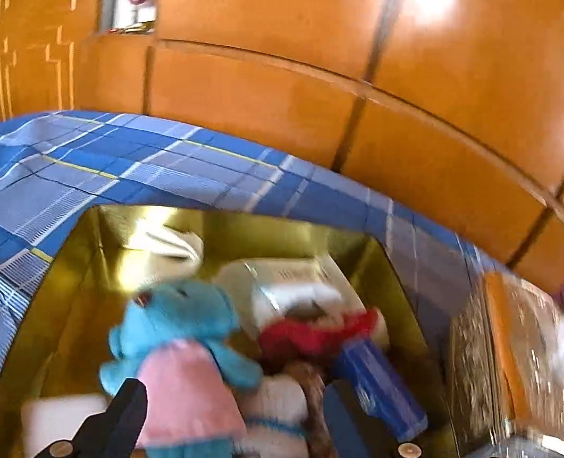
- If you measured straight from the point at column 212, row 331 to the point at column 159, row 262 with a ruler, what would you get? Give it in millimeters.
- 141 mm
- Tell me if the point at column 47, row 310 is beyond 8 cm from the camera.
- yes
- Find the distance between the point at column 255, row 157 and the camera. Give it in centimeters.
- 51.1 cm
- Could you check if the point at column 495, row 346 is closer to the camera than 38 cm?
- yes
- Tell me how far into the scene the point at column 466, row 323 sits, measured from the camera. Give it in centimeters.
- 25.6 cm
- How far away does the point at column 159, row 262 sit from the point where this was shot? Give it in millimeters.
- 287 mm
